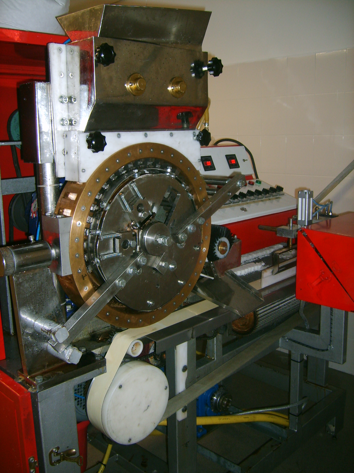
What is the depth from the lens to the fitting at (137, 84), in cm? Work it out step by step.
Opposite edges: (128, 77), (144, 90)
Real size parallel to the image plane ≈ 5.0 cm
Apparent size = √((144 − 128)² + (90 − 77)²) = 21 px
Focal length ≈ 480 px
Depth = focal length × real size ÷ apparent size = 480 × 5.0 ÷ 21 = 114.3 cm
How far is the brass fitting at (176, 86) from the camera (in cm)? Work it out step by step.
Opposite edges: (177, 76), (177, 98)
Real size parallel to the image plane ≈ 5.6 cm
Apparent size = 98 − 76 = 22 px
Depth = focal length × real size ÷ apparent size = 480 × 5.6 ÷ 22 = 122.2 cm
